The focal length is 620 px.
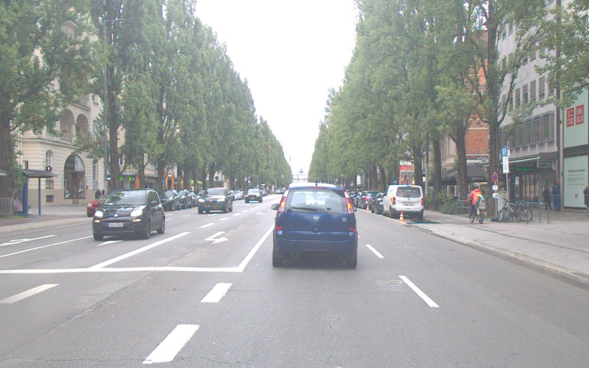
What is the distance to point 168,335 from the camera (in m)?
6.65

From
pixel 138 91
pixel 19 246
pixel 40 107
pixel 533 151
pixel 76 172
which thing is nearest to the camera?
pixel 19 246

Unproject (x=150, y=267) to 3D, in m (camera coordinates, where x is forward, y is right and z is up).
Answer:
(12.32, -2.80, -1.55)

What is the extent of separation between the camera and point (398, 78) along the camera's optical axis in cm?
4786

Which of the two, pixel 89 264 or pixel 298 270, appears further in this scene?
pixel 89 264

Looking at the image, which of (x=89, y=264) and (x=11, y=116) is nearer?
(x=89, y=264)

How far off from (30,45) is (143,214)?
729 inches

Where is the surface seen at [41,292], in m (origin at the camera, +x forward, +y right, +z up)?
(9.34, -3.73, -1.53)

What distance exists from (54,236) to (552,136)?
34194 millimetres

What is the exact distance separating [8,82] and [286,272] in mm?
26052

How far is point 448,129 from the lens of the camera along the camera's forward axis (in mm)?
33459

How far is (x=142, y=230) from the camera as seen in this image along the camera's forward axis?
62.8 ft

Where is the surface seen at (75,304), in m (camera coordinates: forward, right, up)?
(8.39, -2.91, -1.52)

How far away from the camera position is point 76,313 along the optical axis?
7.73 meters

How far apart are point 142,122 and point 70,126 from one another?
10.4m

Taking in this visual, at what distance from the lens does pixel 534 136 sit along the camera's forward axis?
150 feet

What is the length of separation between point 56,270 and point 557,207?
3683 cm

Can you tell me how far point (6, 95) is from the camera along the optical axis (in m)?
34.1

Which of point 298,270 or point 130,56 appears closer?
point 298,270

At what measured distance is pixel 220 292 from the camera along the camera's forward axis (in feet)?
30.6

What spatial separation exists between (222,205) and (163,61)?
2884 centimetres

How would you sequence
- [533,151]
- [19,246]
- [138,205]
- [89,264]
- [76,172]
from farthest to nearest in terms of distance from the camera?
[76,172] > [533,151] > [138,205] > [19,246] > [89,264]

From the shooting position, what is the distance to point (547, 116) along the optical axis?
43.4 meters
